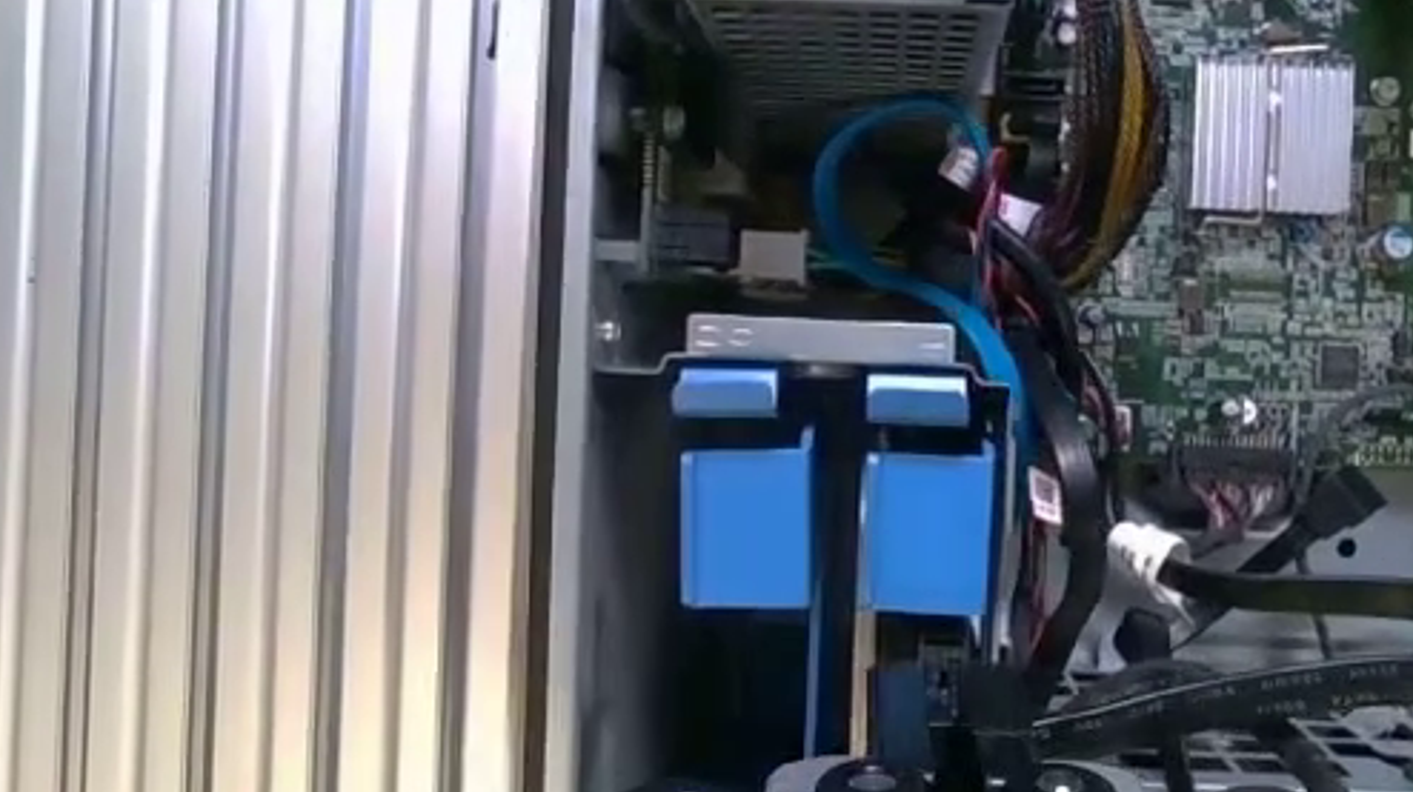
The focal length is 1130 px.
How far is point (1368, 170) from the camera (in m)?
0.32
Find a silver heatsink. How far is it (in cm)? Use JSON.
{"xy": [1271, 115], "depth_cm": 30.7}
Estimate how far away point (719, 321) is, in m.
0.18
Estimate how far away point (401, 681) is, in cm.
34.4
